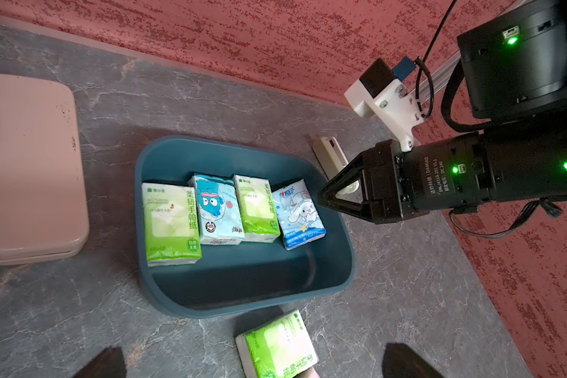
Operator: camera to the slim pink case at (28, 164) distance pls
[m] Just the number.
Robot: 0.225
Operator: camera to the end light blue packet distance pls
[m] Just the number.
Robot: 0.352
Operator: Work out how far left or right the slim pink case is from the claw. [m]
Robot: 0.186 left
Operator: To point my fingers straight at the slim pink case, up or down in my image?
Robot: up
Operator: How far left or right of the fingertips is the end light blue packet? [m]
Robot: 0.056 right
